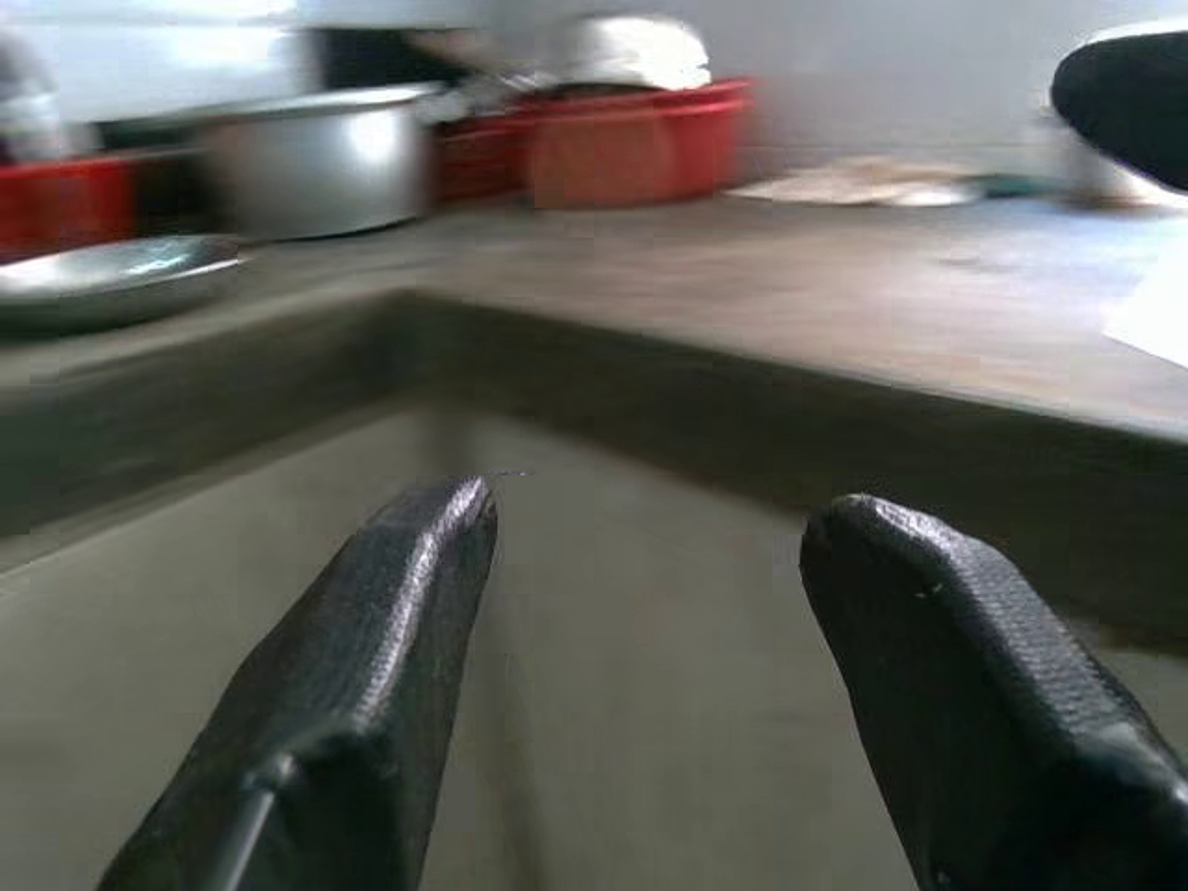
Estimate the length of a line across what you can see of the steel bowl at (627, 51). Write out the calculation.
Physical span ≈ 15.9 cm
Endpoints: (554, 51), (706, 51)
Span in pixels = 706 - 554 = 152 px
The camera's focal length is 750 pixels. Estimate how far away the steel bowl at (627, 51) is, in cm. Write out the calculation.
Depth = focal length · physical span / span in pixels = 750 · 15.9 / 152 = 78.5 cm
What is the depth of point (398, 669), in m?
0.06
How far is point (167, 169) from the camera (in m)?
0.80
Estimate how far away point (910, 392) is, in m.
0.29
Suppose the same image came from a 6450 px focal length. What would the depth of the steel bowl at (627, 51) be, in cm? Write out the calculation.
Depth = focal length · physical span / span in pixels = 6450 · 15.9 / 152 = 674.7 cm
